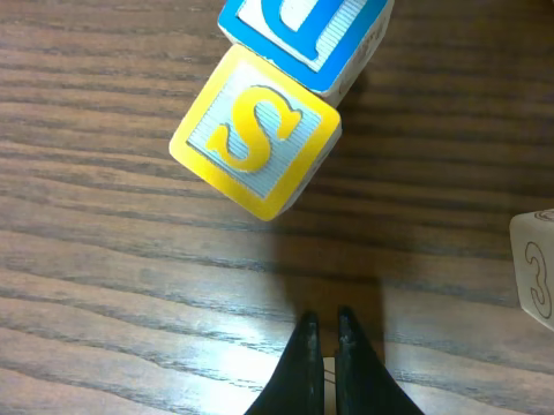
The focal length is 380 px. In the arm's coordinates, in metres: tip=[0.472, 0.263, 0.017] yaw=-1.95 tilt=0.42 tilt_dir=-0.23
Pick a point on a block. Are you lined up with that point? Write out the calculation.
Block: at (257, 133)
Going straight down, the gripper lands at: (321, 317)
Gap right in the image ≈ -0.013 m
Gap up in the image ≈ 0.051 m
Image right, in the arm's axes = (cos(yaw), sin(yaw)) = (cos(-1.95), sin(-1.95)) = (-0.370, -0.929)
Image up, in the arm's axes = (-sin(yaw), cos(yaw)) = (0.929, -0.370)
Move = gap right × image right + gap up × image up = -0.013 × (-0.370, -0.929) + 0.051 × (0.929, -0.370) = (0.052, -0.007) m
Target = tip + move = (0.472, 0.263) + (0.052, -0.007) = (0.524, 0.256) m
Distance to move = √(0.052² + (-0.007)²) = 0.052 m
Lined up (within 0.02 m)? 0.052 ≥ 0.02, so no
